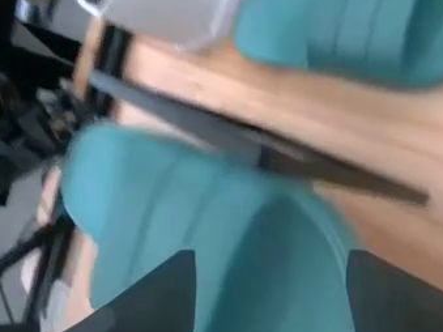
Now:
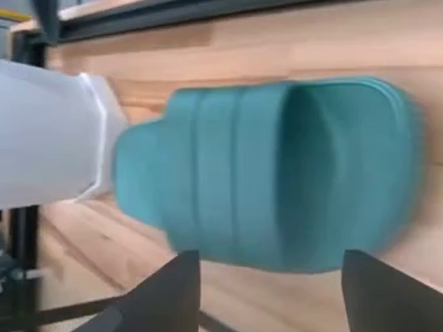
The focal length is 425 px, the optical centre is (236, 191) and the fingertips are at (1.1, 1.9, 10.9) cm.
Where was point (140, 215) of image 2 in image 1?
[256, 53]
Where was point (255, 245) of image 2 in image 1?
[381, 60]
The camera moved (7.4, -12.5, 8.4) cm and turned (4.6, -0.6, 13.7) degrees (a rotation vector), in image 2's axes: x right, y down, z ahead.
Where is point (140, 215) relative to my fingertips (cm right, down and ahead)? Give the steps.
Same point in image 1: (256, 53)
Lens distortion: small
Without the rotation = (256, 53) rotated by (-4.6, 0.6, -13.7) degrees = (231, 88)
Parallax in y = 88 - 215 = -127 px
Pixels from centre = 88 - 191 = -103 px
Depth = (focal length · move down - pixels from centre · move ahead) / parallax = (425 · (-12.5) - (-103) · 8.4) / (-127) = (-5312.5 - (-865.2)) / (-127) = -4447.3 / (-127) = 35.0 cm
Right of the camera = (x - centre x) · depth / focal length = (140 - 236) · 35.0 / 425 = -7.9 cm
Down from the camera = (y - centre y) · depth / focal length = (215 - 191) · 35.0 / 425 = 2.0 cm
Offset = (right, down, depth) - fingertips = (-7.9, 2.0, 35.0) - (1.1, 1.9, 10.9) = (-9.0, 0.1, 24.1) cm
Between the fingers? no
